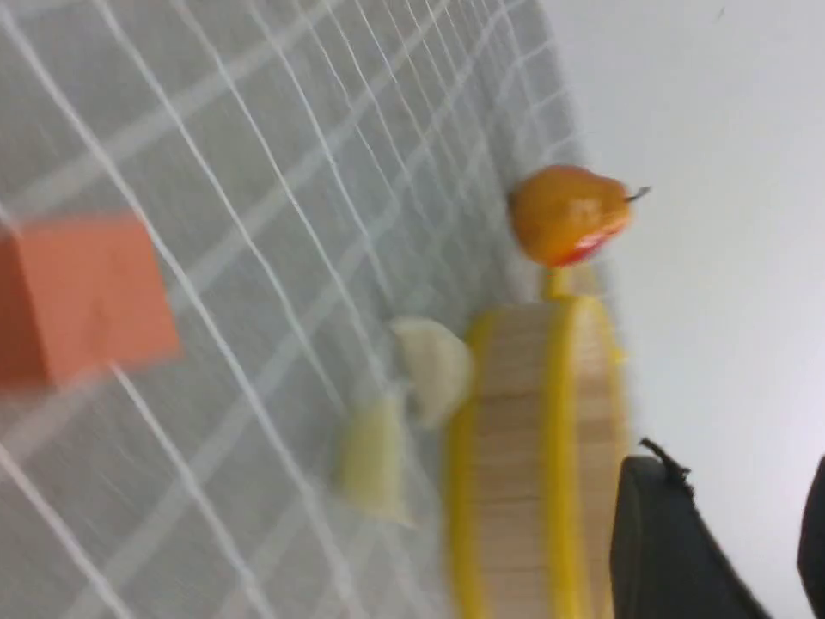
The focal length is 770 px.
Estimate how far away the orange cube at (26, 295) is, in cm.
13.8
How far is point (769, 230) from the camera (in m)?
0.79
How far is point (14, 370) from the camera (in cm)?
14.4
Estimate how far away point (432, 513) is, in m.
0.40
